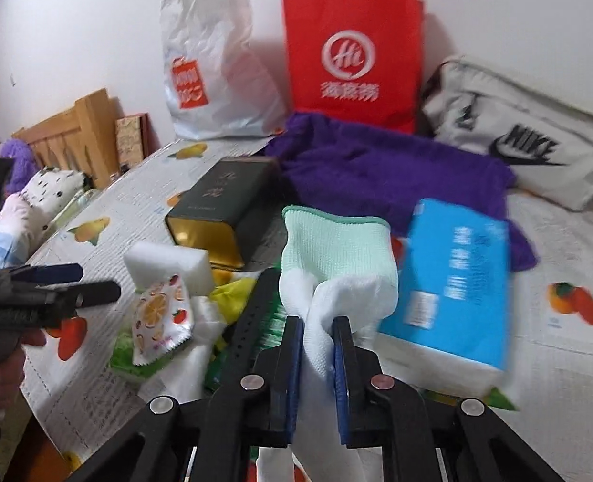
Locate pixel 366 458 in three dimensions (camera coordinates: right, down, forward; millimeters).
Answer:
(42, 140, 147)

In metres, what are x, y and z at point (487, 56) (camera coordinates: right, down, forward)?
(0.355, -0.361, 0.390)

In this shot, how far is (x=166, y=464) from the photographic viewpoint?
0.047m

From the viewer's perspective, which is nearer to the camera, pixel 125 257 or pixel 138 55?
pixel 125 257

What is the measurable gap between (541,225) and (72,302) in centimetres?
50.3

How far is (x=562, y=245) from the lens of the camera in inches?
10.46

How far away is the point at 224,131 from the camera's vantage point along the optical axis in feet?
1.710

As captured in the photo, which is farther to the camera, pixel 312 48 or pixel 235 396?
pixel 312 48

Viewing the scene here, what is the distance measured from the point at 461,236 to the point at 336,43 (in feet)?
1.262

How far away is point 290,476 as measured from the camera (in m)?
0.091

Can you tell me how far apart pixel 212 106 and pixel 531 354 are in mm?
574

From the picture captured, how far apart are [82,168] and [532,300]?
4.835 ft

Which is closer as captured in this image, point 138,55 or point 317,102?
point 317,102

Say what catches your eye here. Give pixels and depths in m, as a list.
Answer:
- white knit glove [335, 259]: 0.170 m
- red paper bag [352, 54]: 0.406 m

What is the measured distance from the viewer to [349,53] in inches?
16.02

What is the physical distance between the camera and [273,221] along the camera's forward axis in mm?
339

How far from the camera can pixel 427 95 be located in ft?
1.455

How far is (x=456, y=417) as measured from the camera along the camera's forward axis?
0.057m
